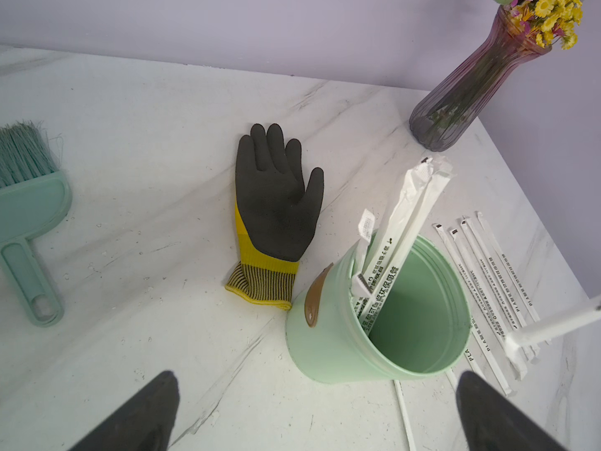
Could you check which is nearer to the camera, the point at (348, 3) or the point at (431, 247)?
Comparing the point at (348, 3) with the point at (431, 247), the nearer to the camera is the point at (431, 247).
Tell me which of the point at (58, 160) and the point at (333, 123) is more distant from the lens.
Of the point at (58, 160) and the point at (333, 123), the one sitting further away is the point at (333, 123).
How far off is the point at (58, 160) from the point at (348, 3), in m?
The point at (58, 160) lies at a distance from the point at (348, 3) of about 0.446 m.
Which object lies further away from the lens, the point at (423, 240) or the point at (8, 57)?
Checking the point at (423, 240) against the point at (8, 57), the farther from the camera turns out to be the point at (8, 57).
